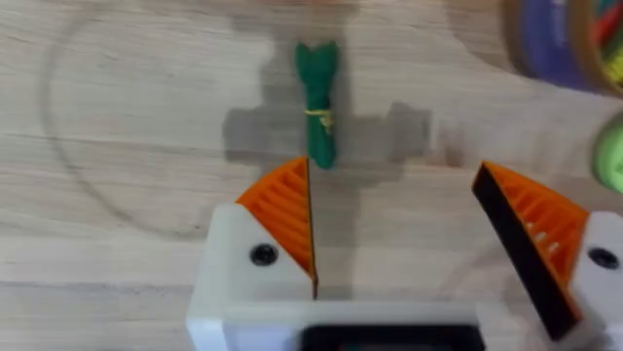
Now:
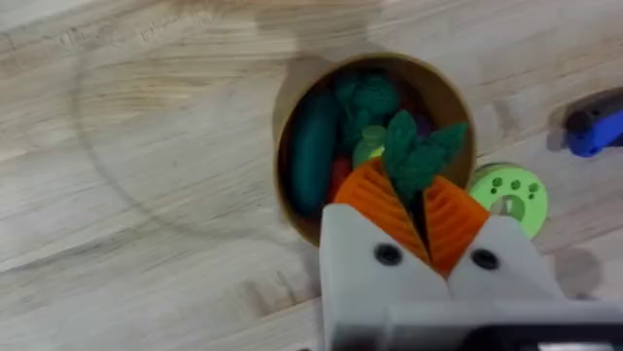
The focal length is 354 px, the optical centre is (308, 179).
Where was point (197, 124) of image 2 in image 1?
out of view
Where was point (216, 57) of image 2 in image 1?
out of view
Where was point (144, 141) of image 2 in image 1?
out of view
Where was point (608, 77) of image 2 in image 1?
out of view
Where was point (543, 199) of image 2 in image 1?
out of view
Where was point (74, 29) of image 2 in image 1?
out of view
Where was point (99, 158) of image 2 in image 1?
out of view
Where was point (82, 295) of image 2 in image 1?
[260, 51]
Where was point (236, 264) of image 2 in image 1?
[413, 96]
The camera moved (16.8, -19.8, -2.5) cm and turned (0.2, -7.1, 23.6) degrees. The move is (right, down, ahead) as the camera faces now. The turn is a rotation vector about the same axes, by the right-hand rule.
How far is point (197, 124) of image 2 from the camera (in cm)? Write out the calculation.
Match in image 1: out of view, so can't triangulate
Depth ≈ 31.8 cm
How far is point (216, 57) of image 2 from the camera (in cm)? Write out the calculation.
Match in image 1: out of view, so can't triangulate
Depth ≈ 31.2 cm
